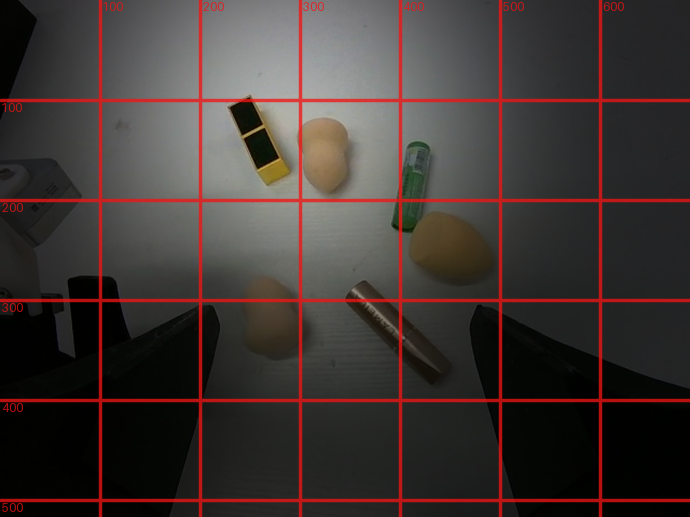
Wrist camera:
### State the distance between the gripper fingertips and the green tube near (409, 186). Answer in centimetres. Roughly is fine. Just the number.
18

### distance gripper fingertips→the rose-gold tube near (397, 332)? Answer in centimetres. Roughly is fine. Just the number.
13

